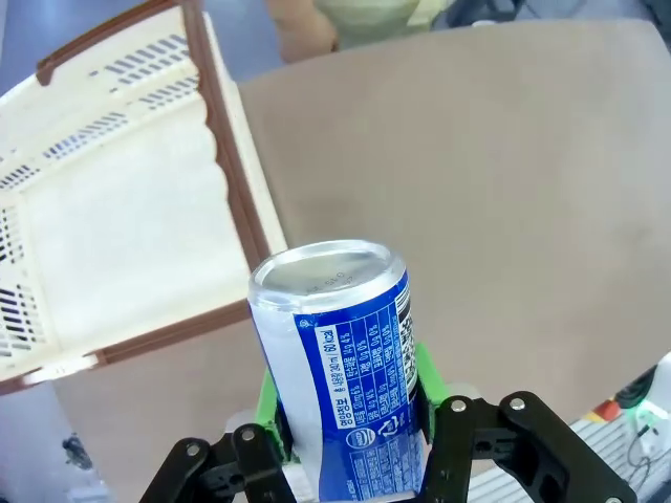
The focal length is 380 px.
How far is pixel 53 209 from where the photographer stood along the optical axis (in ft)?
1.285

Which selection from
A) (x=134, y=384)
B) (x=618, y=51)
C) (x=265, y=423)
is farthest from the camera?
(x=618, y=51)

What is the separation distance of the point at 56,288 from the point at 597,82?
868 mm

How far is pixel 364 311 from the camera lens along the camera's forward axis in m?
0.102

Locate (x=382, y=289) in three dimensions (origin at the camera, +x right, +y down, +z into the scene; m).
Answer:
(0.015, 0.008, 0.105)

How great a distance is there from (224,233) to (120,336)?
0.594ft

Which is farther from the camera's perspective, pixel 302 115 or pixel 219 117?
pixel 302 115

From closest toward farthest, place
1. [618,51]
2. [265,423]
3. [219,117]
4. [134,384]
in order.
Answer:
1. [265,423]
2. [219,117]
3. [134,384]
4. [618,51]

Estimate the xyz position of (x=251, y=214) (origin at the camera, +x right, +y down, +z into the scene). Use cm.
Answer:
(-4.6, -2.7, 22.3)

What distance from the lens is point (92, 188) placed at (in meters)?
0.396

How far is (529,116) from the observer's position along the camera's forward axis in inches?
18.04

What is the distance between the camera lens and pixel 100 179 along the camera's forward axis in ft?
1.300

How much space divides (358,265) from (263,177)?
328 millimetres

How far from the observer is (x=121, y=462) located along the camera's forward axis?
1.312ft

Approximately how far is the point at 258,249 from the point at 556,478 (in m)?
0.190

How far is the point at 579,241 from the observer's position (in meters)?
0.470

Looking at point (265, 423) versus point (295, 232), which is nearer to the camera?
point (265, 423)

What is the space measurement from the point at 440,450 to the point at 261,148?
391 millimetres

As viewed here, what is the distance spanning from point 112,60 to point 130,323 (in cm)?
28.9

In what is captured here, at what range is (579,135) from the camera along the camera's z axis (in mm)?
470

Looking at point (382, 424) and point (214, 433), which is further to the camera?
point (214, 433)

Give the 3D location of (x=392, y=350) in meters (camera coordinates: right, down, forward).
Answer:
(0.019, 0.027, 0.109)

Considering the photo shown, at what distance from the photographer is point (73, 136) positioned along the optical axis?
352mm
